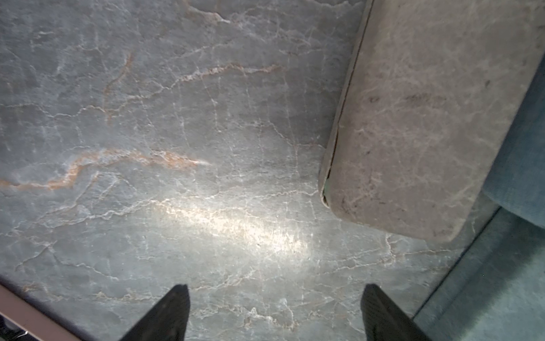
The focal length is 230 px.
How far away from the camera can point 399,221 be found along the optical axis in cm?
11.3

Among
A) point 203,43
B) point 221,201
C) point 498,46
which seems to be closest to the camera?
point 498,46

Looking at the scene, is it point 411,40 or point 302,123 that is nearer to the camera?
point 411,40

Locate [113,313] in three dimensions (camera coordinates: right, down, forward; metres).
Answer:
(-0.134, 0.113, 0.190)

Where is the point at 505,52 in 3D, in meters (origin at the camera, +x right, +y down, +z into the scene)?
(0.096, -0.045, 0.092)

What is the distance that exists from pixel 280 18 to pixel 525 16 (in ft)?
0.342

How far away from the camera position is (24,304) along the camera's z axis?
0.632ft

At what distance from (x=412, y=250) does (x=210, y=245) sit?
14.2 centimetres

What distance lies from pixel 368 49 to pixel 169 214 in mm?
153

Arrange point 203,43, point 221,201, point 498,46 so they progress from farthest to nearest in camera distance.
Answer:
point 221,201 → point 203,43 → point 498,46

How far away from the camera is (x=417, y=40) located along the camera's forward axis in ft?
0.306

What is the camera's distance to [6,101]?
0.150 m

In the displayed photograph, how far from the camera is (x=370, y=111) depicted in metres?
0.101

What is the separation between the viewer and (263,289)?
0.560 feet

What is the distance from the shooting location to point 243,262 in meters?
0.166

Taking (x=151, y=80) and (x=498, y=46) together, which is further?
(x=151, y=80)

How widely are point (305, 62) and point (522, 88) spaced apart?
0.318ft

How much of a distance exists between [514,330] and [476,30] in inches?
5.79

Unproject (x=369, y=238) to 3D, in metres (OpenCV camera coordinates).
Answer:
(0.066, 0.043, 0.154)

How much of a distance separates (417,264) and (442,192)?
2.83 inches

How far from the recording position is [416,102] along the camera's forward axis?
0.324ft

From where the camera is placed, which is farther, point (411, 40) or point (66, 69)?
point (66, 69)

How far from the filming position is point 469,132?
3.97 inches
